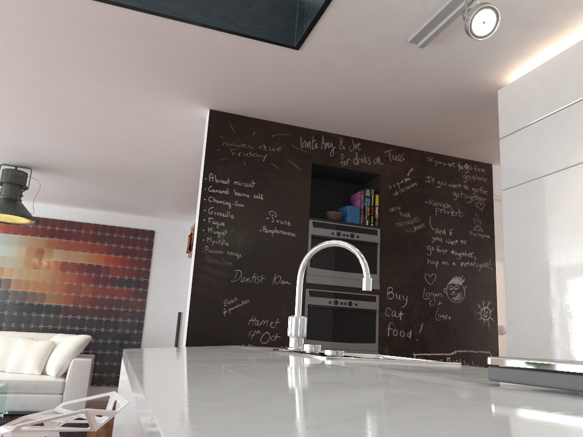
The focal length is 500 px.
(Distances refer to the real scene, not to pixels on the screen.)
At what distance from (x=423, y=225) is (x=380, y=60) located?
1.60 metres

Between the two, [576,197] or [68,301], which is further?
[68,301]

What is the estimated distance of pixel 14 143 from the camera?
4551 mm

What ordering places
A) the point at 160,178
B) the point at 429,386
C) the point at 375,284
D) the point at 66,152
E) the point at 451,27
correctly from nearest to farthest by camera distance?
the point at 429,386 < the point at 451,27 < the point at 375,284 < the point at 66,152 < the point at 160,178

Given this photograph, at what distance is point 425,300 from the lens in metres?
3.88

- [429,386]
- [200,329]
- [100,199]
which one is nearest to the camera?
[429,386]

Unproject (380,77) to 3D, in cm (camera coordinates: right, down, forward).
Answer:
(54, -85, 304)

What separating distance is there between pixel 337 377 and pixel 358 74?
96.3 inches

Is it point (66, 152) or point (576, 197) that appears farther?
point (66, 152)

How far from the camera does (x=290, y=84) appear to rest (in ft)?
10.5

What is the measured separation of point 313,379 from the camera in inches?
33.2

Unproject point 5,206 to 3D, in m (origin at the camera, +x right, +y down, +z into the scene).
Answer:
(-2.78, -0.12, 4.91)

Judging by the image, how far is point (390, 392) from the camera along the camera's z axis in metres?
0.68

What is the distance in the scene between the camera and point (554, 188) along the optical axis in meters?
2.49

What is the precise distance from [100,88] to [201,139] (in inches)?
38.9

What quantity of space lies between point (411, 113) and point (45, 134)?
3.02m

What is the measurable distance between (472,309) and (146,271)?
464cm

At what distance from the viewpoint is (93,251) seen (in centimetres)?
691

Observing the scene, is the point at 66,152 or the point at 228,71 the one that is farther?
the point at 66,152

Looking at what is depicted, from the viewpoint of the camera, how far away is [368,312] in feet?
12.1

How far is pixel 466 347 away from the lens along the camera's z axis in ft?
12.9

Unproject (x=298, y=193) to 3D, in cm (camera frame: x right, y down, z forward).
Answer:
(5, -18, 371)

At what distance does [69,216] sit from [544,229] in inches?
242
